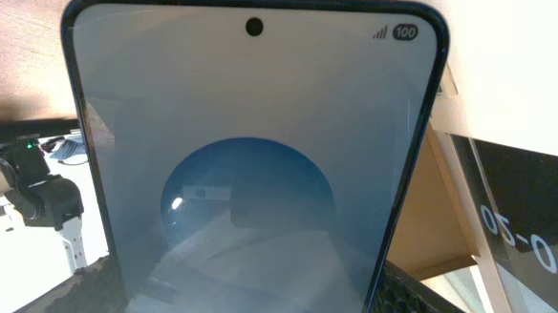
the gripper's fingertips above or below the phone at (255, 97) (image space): below
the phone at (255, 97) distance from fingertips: 0.056 m
